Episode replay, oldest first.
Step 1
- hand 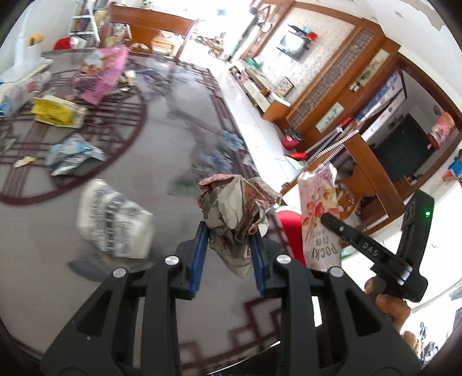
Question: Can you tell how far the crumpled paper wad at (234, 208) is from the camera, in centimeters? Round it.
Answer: The crumpled paper wad at (234, 208) sits about 10 cm away.

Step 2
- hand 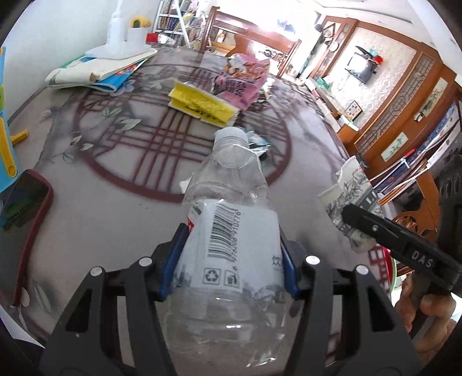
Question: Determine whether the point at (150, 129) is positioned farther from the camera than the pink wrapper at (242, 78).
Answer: no

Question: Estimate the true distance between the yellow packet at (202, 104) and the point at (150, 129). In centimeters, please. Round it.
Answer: About 9 cm.

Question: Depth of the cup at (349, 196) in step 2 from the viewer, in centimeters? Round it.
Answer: It's 14 cm away.

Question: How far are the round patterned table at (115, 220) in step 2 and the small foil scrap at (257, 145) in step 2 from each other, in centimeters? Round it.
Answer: About 20 cm apart.

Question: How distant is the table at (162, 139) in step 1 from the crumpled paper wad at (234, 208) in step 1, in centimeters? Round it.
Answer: Straight line: 25 cm.

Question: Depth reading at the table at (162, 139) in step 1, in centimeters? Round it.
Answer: Estimated at 30 cm.

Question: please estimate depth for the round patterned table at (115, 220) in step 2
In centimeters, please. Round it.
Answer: 15 cm, roughly.

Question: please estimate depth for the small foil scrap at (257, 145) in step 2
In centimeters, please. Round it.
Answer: About 24 cm from the camera.

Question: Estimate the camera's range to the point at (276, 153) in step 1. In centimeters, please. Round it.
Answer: About 213 cm from the camera.

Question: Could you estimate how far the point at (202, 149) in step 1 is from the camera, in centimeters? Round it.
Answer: Roughly 34 cm.

